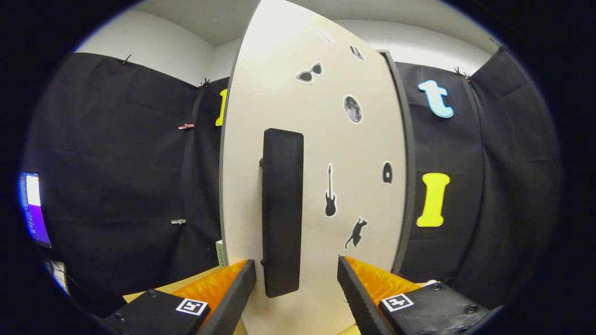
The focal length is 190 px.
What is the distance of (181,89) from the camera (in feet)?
3.416

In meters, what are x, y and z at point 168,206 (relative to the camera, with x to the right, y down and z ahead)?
(-0.793, 0.253, 0.914)

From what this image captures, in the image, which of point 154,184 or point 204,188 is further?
point 204,188

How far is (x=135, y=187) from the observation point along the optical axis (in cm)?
73.0

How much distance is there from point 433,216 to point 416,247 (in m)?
0.201

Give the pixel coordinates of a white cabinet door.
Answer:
[312,142]

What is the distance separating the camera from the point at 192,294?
0.069 metres

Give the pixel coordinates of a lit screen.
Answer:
[34,209]

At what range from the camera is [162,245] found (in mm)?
819

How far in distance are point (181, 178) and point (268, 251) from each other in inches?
45.56

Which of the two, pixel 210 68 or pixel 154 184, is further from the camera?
pixel 210 68

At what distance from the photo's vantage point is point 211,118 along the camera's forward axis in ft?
3.605

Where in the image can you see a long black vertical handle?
(282,213)

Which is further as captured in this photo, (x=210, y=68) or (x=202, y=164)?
(x=210, y=68)

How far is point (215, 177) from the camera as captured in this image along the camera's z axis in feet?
3.379

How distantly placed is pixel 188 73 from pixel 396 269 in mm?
1824

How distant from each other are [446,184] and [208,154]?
1.343 meters

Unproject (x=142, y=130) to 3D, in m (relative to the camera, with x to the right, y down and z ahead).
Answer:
(-0.895, -0.272, 0.779)

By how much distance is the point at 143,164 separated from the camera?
0.792 meters

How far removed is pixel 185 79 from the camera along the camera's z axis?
1.140 metres
